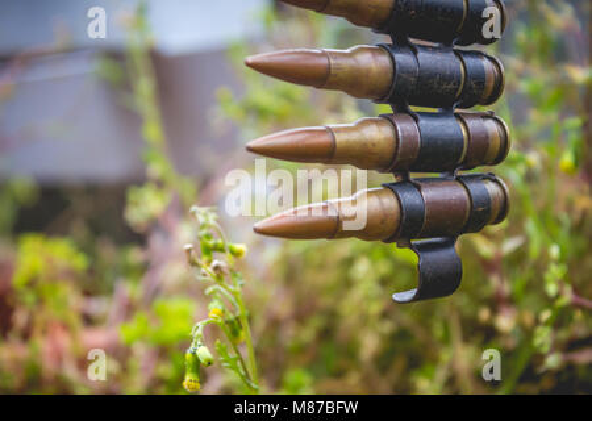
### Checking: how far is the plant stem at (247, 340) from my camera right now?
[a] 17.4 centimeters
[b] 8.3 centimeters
a

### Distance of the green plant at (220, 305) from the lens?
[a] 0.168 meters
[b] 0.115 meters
a

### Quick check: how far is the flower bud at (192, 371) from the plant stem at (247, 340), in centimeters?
1.9 centimeters.

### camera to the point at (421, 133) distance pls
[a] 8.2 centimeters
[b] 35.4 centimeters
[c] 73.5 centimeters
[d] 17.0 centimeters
d

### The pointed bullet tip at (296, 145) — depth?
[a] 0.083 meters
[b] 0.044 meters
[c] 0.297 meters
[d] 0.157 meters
d

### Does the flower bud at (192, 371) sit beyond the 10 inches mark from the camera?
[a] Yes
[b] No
b

